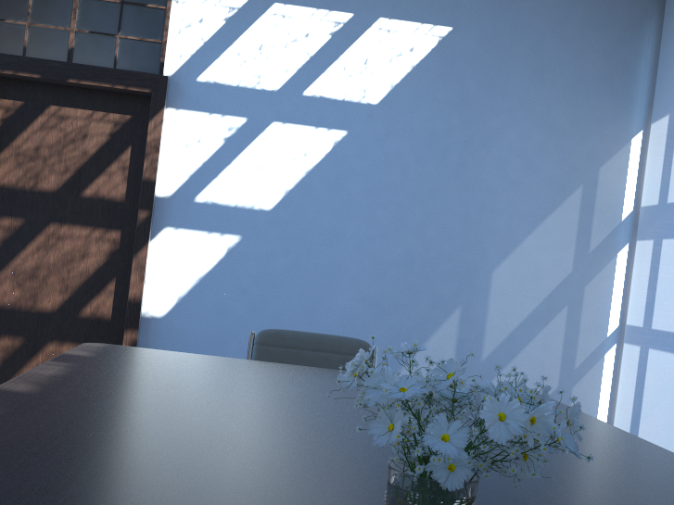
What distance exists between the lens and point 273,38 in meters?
5.98

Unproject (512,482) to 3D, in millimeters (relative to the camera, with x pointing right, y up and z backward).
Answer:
(357, -469, -1682)

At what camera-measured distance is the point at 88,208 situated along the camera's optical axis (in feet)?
19.3

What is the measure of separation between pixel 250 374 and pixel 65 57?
3.83m

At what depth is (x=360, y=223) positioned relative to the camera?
6029 mm

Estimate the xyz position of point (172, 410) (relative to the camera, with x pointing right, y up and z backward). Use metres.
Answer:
(-0.40, -0.39, -1.98)

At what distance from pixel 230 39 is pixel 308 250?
1.62m

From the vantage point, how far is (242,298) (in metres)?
5.93

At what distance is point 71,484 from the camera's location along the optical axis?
49.9 inches

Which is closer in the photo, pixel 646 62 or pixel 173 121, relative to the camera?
pixel 173 121

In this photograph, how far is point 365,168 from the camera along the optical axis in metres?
6.04

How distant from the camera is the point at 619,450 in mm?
2217

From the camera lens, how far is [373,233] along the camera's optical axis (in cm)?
604

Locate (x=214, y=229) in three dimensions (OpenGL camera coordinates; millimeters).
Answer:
(-886, 167, -5912)

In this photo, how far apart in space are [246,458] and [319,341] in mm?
1930

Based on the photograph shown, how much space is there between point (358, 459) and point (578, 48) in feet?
17.1

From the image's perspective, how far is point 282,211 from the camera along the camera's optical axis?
597cm

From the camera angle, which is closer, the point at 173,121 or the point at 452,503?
the point at 452,503

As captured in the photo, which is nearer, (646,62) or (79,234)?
(79,234)

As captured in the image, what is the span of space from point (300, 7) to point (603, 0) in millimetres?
2245

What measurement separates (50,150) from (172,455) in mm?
4781

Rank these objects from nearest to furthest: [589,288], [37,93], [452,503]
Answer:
[452,503]
[37,93]
[589,288]

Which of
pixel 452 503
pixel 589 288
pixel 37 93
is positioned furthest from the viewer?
pixel 589 288
